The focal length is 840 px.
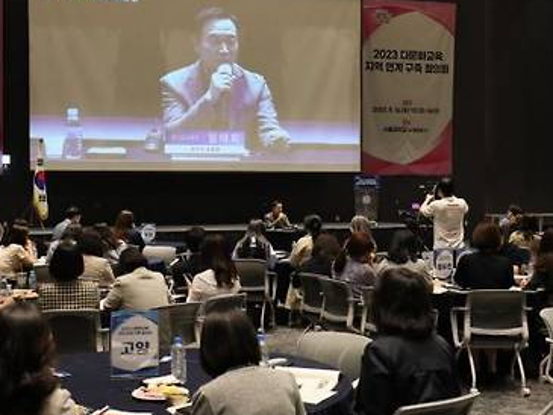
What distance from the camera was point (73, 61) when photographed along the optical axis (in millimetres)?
12685

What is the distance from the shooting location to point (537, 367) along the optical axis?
716cm

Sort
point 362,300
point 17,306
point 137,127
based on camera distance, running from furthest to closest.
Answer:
point 137,127, point 362,300, point 17,306

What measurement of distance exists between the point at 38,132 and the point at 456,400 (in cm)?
1049

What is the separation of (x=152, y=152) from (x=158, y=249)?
4.66 metres

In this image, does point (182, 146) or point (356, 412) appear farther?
point (182, 146)

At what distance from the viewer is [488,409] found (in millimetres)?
6068

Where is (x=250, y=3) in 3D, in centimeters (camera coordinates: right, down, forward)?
(-42, -333, 1369)

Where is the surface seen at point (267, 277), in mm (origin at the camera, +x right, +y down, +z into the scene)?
(-94, 723, 8639)

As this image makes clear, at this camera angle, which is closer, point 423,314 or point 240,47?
point 423,314

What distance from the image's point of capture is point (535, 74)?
18203mm

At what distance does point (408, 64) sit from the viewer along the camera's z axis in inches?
587

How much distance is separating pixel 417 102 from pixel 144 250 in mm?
7771

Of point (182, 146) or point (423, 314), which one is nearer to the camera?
point (423, 314)

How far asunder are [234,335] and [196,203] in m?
11.3

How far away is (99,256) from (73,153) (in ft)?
21.7

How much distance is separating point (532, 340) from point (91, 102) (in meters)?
8.10

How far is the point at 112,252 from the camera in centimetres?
800

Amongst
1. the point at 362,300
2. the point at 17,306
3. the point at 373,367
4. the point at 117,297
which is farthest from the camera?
the point at 362,300

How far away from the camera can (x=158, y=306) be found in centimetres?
536

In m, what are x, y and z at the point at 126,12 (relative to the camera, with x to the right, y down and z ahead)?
(-2.32, -3.02, 12.97)

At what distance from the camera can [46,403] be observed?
2.48m

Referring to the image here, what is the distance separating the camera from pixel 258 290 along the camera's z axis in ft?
27.9
